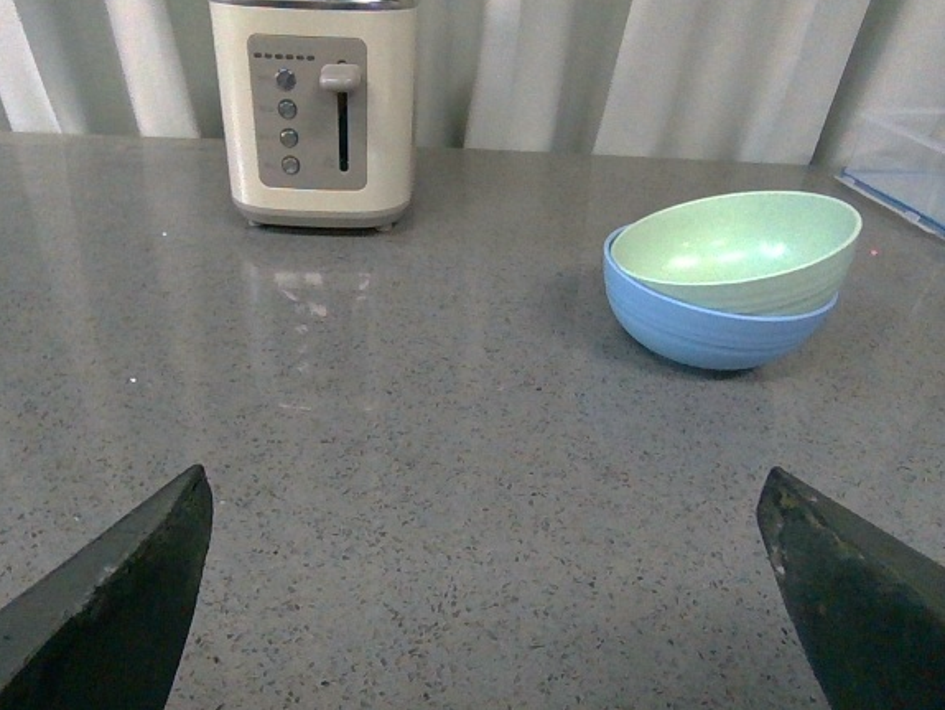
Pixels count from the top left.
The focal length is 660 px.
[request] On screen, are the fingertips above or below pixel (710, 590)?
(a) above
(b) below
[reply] a
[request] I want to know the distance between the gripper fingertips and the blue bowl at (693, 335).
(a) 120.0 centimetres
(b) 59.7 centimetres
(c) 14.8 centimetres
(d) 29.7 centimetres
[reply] d
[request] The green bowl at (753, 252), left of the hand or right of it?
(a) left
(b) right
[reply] b
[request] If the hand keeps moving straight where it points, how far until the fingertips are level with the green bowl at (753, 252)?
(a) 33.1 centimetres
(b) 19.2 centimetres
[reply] a
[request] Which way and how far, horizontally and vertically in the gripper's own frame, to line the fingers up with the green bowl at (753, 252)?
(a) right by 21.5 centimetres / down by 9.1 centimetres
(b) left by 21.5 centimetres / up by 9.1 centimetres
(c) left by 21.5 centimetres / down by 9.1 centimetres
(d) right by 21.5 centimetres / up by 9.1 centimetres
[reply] a
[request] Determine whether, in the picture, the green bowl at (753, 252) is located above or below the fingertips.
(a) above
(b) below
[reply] a
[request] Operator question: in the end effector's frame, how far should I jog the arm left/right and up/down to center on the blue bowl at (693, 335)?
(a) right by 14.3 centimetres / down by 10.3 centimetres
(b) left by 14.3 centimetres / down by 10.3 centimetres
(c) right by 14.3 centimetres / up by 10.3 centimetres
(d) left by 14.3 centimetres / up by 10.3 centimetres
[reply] a
